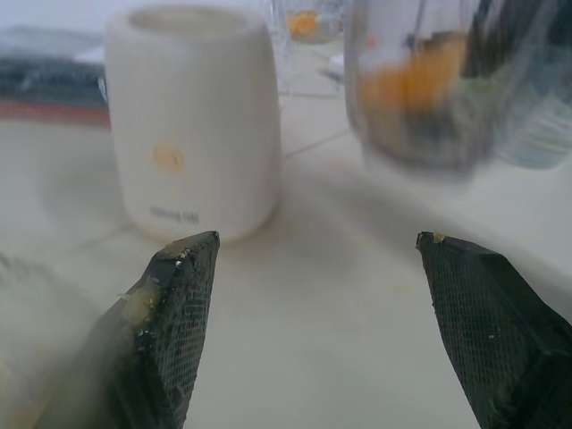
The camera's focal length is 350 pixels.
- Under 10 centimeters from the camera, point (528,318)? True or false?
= True
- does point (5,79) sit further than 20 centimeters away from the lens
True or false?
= True
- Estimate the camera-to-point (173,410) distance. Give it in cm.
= 6.5
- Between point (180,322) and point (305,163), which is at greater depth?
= point (305,163)
